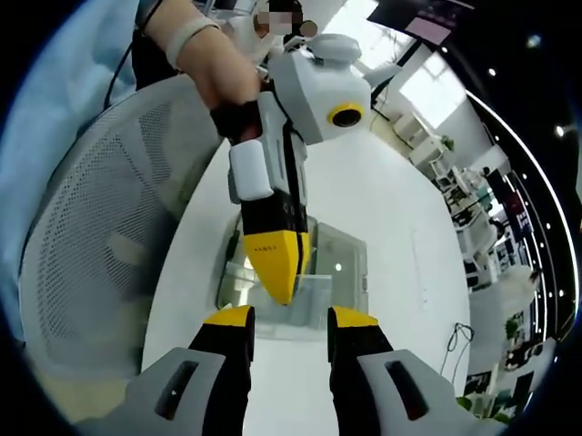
**Question:** Along the viewing direction, how far away is the point at (404, 233)?
[a] 172.0 centimetres
[b] 49.5 centimetres
[c] 92.3 centimetres
[d] 26.6 centimetres
**Answer:** [b]

**Question:** the point at (287, 279) further from lens than the point at (228, 221)
[a] No
[b] Yes
**Answer:** [a]

**Question:** Which of the point at (260, 133) and the point at (362, 203) is at the greater distance from the camera?
[a] the point at (260, 133)
[b] the point at (362, 203)
**Answer:** [b]

**Question:** What distance is the point at (296, 110) from the camera at?
[a] 11.5 centimetres
[b] 31.9 centimetres
[c] 53.1 centimetres
[d] 19.1 centimetres
**Answer:** [a]

**Question:** So how far is the point at (296, 110) from the point at (260, 133)?
[a] 5.2 centimetres
[b] 1.2 centimetres
[c] 2.0 centimetres
[d] 3.2 centimetres
**Answer:** [d]

**Question:** How far into the scene is the point at (444, 126), counting from the camera?
[a] 339.5 centimetres
[b] 1208.2 centimetres
[c] 791.3 centimetres
[d] 518.3 centimetres
**Answer:** [a]

**Question:** The point at (404, 233) from the point at (287, 279), distance?
[a] 50.6 centimetres
[b] 23.1 centimetres
[c] 10.5 centimetres
[d] 4.8 centimetres
**Answer:** [a]

